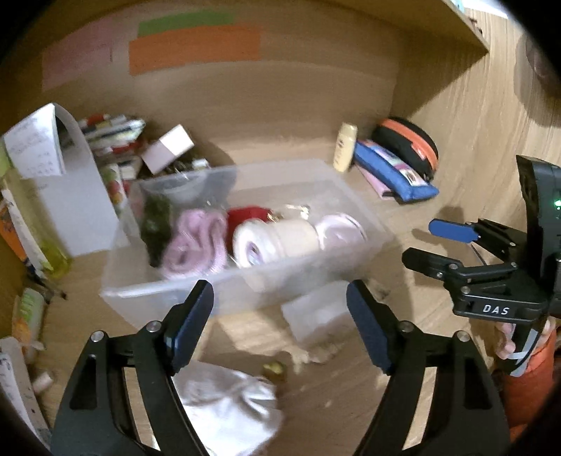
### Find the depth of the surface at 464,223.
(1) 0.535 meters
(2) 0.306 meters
2

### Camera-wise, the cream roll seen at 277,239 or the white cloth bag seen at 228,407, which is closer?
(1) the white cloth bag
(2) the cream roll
1

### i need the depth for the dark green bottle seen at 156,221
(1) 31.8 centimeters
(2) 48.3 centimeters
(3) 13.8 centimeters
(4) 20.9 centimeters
4

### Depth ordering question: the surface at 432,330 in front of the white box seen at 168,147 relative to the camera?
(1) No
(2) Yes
2

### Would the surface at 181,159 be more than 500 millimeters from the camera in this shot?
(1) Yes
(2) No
2

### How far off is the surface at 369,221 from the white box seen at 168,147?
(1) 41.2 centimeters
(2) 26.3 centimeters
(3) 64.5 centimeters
2

